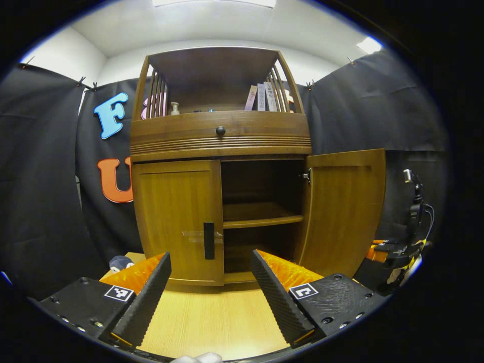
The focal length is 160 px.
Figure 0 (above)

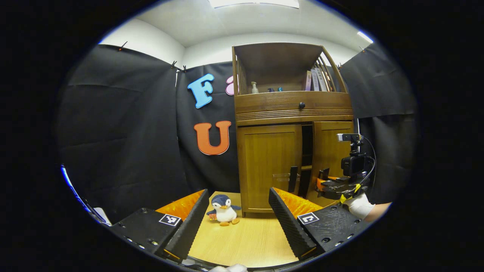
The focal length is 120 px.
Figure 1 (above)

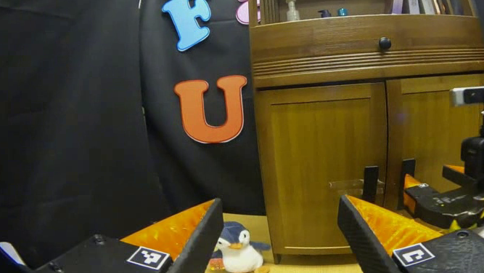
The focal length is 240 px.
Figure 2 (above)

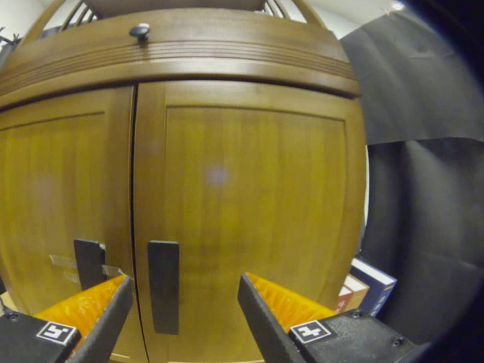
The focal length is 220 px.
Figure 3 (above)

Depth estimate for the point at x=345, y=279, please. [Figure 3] Approximately 25.8 cm
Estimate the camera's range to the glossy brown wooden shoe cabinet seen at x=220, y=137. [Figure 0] Approximately 40.7 cm
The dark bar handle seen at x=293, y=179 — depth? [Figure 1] Approximately 41.7 cm
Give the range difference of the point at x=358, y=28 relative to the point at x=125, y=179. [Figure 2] Approximately -46.1 cm
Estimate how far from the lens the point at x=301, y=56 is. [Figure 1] Approximately 49.8 cm
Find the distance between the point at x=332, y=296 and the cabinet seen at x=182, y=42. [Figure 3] Approximately 43.2 cm
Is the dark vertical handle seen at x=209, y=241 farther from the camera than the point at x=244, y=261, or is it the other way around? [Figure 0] The point at x=244, y=261
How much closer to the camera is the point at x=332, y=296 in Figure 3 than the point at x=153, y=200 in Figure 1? 29.8 cm
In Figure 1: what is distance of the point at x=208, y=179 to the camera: Approximately 93.5 cm
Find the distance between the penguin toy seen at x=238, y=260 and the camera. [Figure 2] Approximately 46.9 cm
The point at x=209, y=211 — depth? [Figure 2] Approximately 13.8 cm
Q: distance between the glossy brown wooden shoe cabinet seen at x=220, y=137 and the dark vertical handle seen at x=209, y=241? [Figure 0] Approximately 32.6 cm
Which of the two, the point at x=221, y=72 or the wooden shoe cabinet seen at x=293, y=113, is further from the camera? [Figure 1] The point at x=221, y=72
